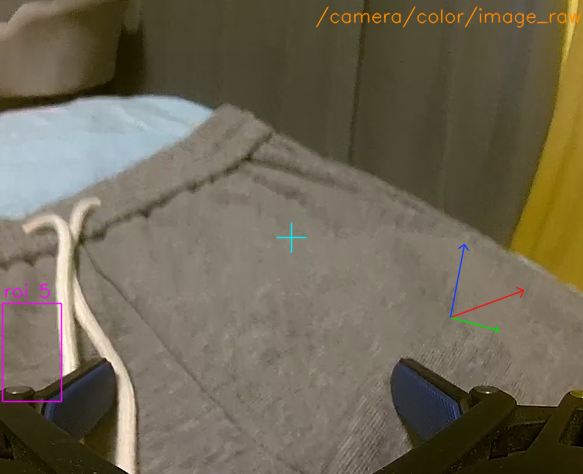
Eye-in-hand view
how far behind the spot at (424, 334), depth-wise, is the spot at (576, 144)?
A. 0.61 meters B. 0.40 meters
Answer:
A. 0.61 meters
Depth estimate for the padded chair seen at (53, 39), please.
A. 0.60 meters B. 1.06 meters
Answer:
B. 1.06 meters
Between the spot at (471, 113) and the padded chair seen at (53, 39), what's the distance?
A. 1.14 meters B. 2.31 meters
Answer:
A. 1.14 meters
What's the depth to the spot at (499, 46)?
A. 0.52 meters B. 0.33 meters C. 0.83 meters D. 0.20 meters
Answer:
C. 0.83 meters
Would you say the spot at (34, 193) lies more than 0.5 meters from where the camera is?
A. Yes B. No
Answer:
B. No
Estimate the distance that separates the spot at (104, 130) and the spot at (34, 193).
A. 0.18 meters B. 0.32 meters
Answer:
A. 0.18 meters
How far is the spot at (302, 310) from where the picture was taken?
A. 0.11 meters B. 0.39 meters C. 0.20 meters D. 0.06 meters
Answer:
C. 0.20 meters
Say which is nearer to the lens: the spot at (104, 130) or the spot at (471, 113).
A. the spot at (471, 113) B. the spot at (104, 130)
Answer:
B. the spot at (104, 130)
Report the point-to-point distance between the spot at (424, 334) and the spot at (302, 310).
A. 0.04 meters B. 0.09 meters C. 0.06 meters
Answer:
C. 0.06 meters
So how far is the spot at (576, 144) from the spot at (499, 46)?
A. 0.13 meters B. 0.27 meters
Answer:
B. 0.27 meters
